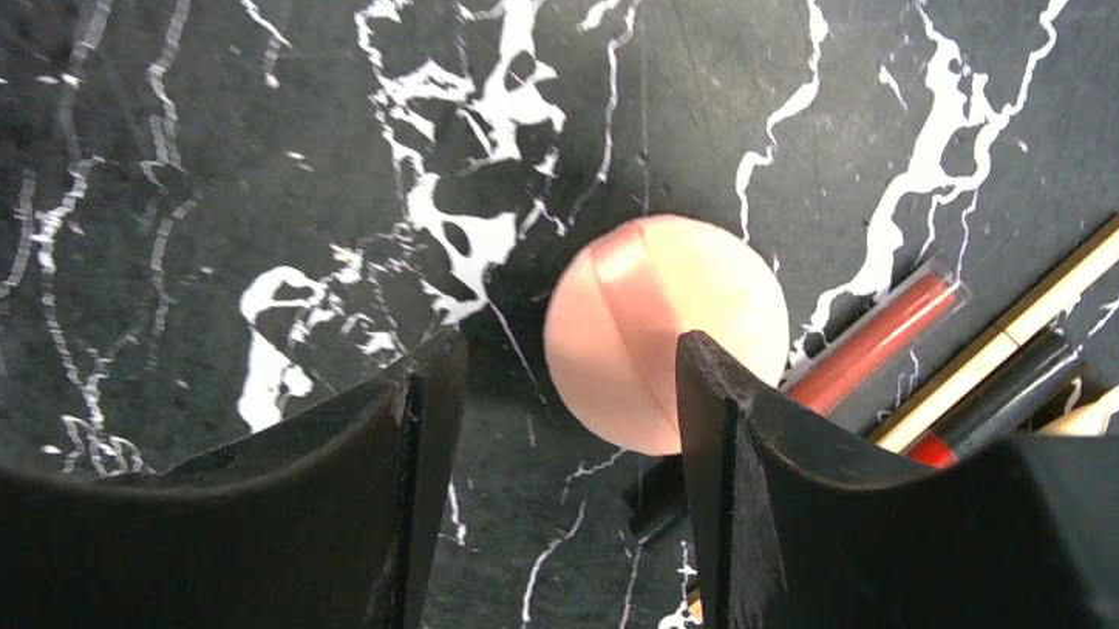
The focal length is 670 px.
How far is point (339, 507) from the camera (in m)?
0.075
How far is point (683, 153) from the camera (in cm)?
16.0
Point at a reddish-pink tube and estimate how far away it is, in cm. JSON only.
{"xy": [875, 340], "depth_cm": 16.2}
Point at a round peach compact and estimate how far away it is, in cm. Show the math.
Position in the image: (651, 328)
Endpoints: (561, 400), (761, 256)
Apparent size = √((761 - 561)² + (400 - 256)²) = 246 px
True size ≈ 5.9 cm
Depth = focal length · true size / apparent size = 670 · 5.9 / 246 = 16.1 cm
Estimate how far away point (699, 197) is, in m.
0.162
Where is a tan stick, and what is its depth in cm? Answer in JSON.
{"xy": [1013, 314], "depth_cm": 16.6}
